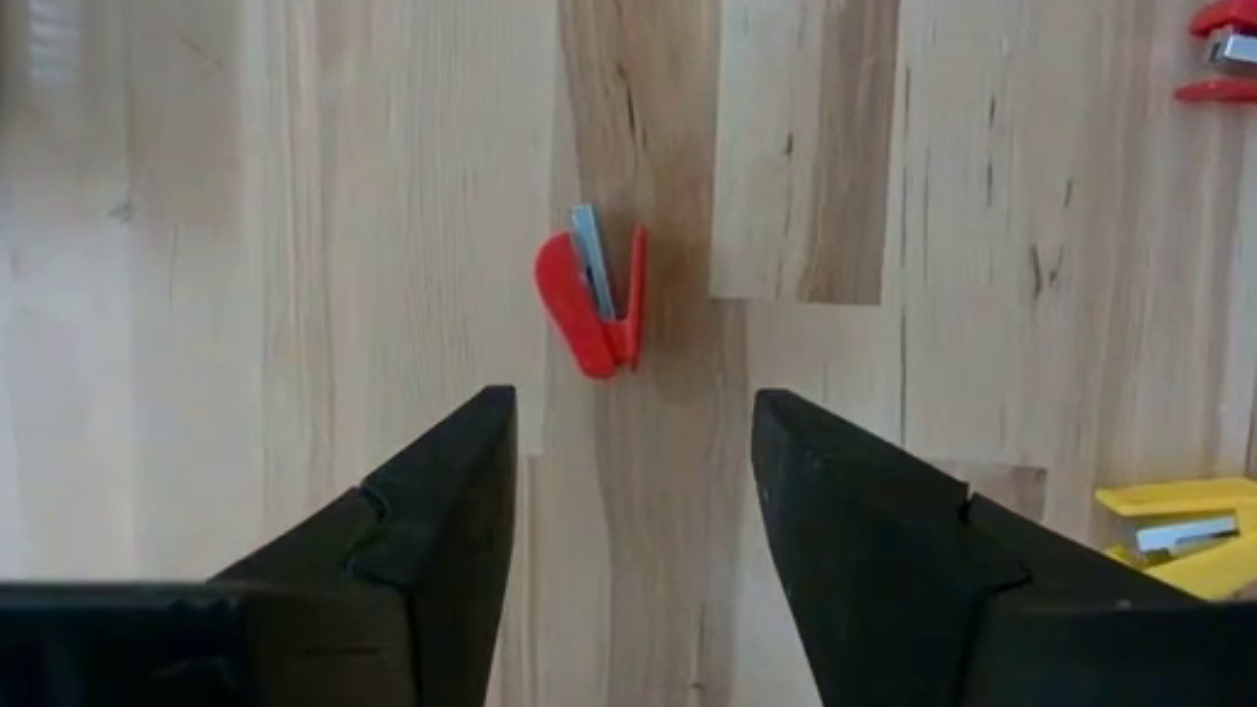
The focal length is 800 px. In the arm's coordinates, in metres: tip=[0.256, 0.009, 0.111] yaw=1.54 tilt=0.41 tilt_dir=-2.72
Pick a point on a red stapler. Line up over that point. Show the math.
Red stapler: at (600, 332)
Where the gripper would land: (680, 379)
Error right in the picture ≈ -0.019 m
Error up in the picture ≈ 0.012 m
Picture right, in the arm's axes = (cos(yaw), sin(yaw)) = (cos(1.54), sin(1.54)) = (0.031, 1.000)
Picture up, in the arm's axes = (-sin(yaw), cos(yaw)) = (-1.000, 0.031)
Move = error right × picture right + error up × picture up = -0.019 × (0.031, 1.000) + 0.012 × (-1.000, 0.031) = (-0.013, -0.019) m
New position = tip + move = (0.256, 0.009) + (-0.013, -0.019) = (0.243, -0.010) m
Distance to move = √((-0.013)² + (-0.019)²) = 0.023 m
Lined up before moving (within 0.02 m)? 0.023 ≥ 0.02, so no
